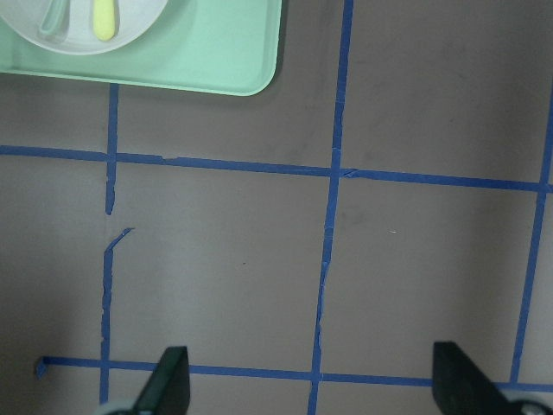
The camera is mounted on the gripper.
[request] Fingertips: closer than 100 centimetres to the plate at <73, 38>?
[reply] Yes
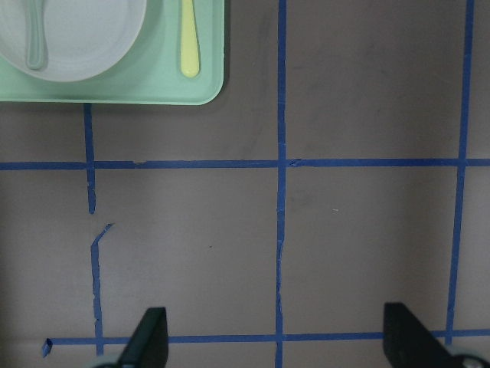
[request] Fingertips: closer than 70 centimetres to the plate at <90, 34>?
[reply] Yes
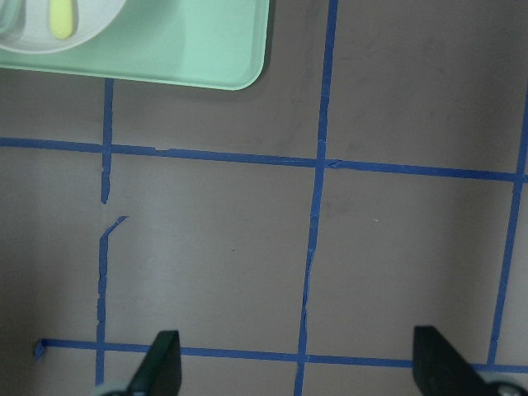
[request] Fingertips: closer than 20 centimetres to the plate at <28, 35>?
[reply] No
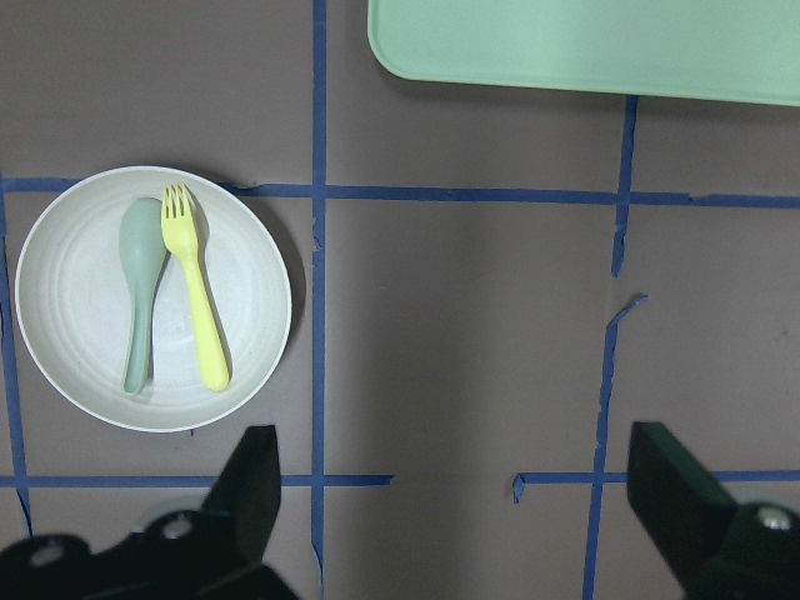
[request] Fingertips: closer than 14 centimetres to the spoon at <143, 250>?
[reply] No
